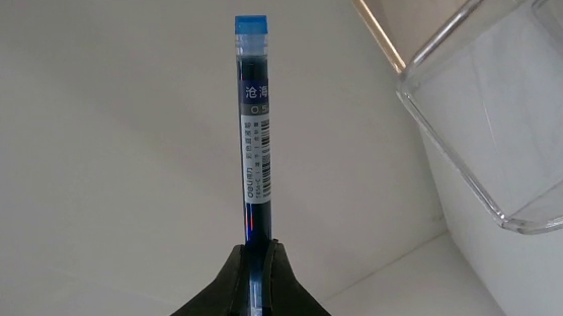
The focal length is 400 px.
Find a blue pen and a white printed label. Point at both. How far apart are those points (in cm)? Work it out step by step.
Blue pen: at (250, 30), depth ≈ 10.9 cm
White printed label: at (255, 127), depth ≈ 11.7 cm
Gap in the image plane ≈ 2.5 cm
Depth gap = 11.7 - 10.9 = 0.8 cm
Distance = sqrt(gap in the image plane^2 + depth gap^2) = sqrt(2.5^2 + 0.8^2) = 2.6 cm
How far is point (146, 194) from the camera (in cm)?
52.3
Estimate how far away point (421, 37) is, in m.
0.180
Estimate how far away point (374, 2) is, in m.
0.187
